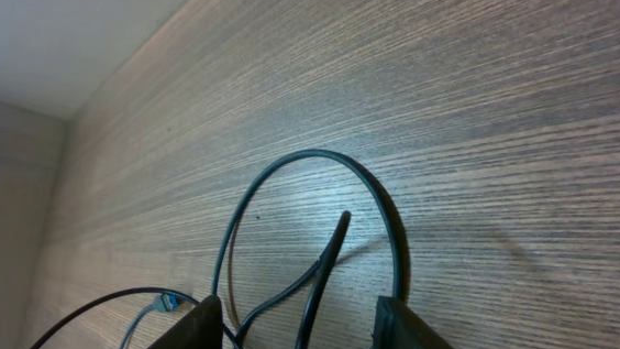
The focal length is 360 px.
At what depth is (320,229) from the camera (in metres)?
0.19

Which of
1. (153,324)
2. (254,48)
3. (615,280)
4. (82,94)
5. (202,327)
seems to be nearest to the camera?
(202,327)

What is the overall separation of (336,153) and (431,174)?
2.19 inches

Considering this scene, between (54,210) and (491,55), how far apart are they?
801mm

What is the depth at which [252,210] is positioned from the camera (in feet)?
0.78

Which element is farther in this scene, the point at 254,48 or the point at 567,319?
the point at 254,48

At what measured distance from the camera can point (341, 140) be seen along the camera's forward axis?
0.19 metres

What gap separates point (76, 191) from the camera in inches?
23.44

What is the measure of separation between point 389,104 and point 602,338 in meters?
0.12

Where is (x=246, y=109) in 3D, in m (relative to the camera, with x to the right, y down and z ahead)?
(-0.047, -0.048, 0.268)

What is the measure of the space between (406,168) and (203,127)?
204 mm

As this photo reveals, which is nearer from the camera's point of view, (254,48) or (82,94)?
(254,48)

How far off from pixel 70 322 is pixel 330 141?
0.48m

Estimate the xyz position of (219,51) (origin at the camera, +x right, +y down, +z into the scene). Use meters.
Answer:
(-0.081, -0.110, 0.319)

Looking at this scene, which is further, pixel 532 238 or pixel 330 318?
pixel 330 318

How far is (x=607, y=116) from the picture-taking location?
11.5cm

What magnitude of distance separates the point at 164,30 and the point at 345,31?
1.050 feet

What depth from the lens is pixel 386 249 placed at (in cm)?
16.1

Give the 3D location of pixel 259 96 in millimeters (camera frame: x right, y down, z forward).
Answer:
(-36, -56, 258)

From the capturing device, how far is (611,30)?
120 millimetres

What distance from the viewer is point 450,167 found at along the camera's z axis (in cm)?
14.8

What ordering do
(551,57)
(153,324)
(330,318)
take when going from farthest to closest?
(153,324)
(330,318)
(551,57)

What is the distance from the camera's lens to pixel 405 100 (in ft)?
0.56
